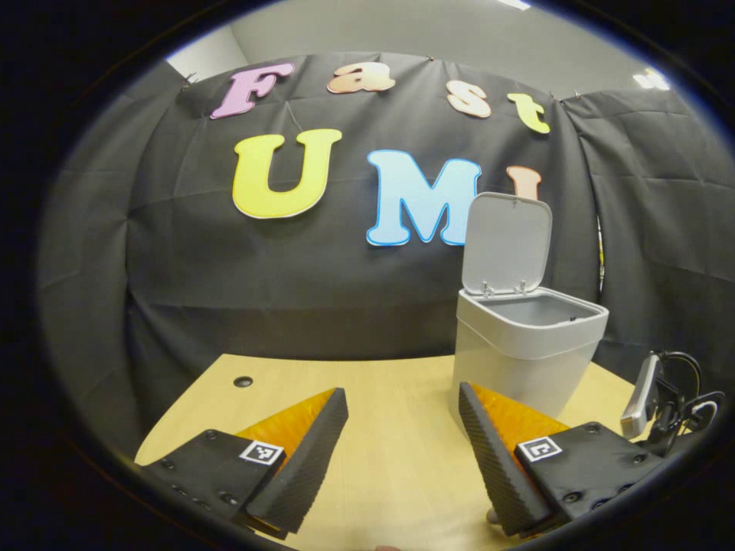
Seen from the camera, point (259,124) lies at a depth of 57.0cm.
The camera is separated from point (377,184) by 64.0cm.
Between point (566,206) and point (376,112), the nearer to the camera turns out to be point (376,112).
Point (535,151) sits 65.9cm from the camera.
